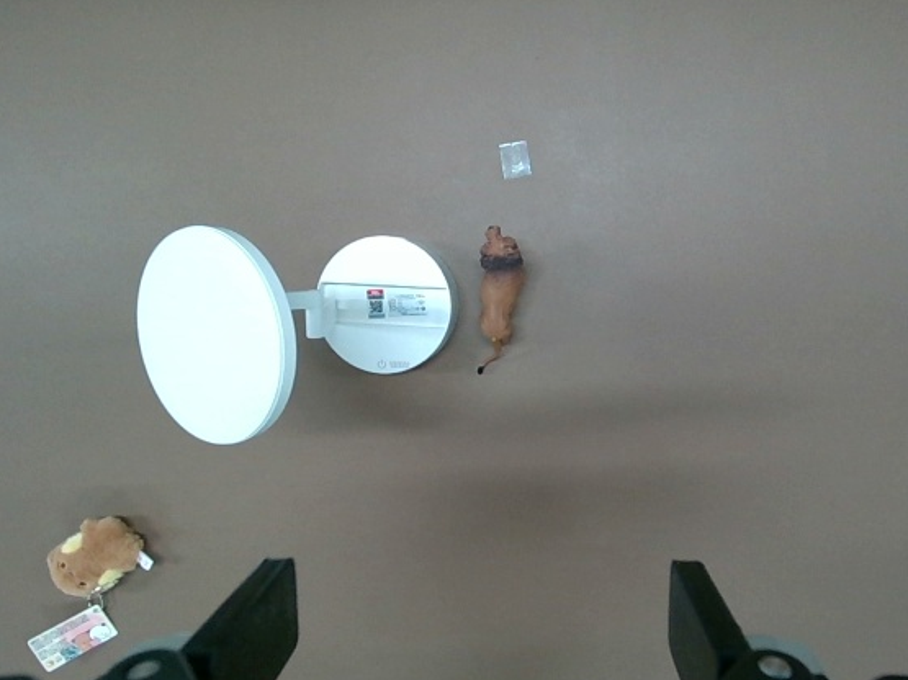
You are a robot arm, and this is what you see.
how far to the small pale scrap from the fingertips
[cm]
44.4 centimetres
